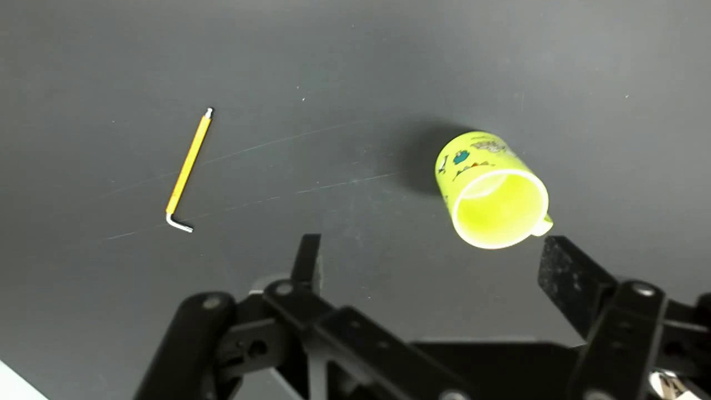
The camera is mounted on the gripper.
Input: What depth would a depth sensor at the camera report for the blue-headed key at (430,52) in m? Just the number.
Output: Not visible
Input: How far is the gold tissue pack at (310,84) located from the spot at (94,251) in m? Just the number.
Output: Not in frame
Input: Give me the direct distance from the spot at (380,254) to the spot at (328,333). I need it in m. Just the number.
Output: 0.431
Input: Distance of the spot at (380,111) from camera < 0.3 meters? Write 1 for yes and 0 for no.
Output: 0
